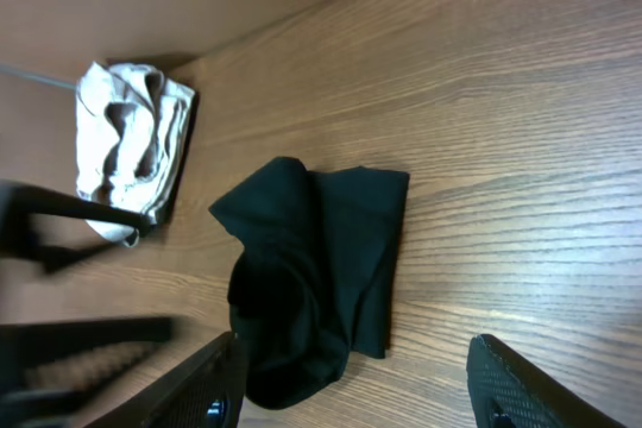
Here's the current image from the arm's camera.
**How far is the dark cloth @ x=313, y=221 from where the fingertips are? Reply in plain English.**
About 31 cm from the dark cloth.

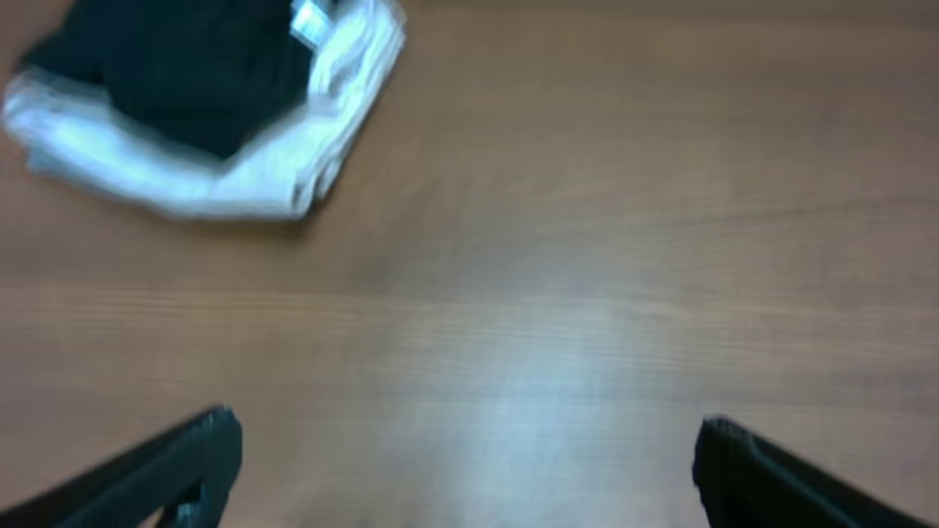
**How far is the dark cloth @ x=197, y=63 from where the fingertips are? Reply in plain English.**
About 37 cm from the dark cloth @ x=197, y=63.

